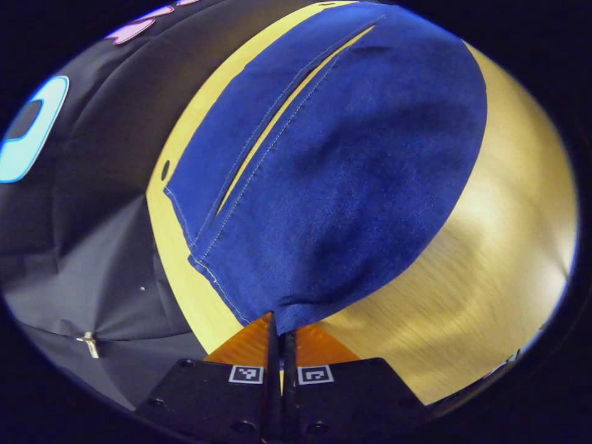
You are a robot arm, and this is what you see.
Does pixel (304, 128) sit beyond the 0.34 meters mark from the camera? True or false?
false

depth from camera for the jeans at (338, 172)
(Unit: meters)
0.119 meters, roughly.

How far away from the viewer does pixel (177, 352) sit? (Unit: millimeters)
It's roughly 332 millimeters from the lens.

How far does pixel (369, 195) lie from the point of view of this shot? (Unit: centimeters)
I'd say 10.8 centimeters.

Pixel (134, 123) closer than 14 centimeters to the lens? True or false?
false

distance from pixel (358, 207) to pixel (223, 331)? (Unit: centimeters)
Roughly 20.1 centimeters.

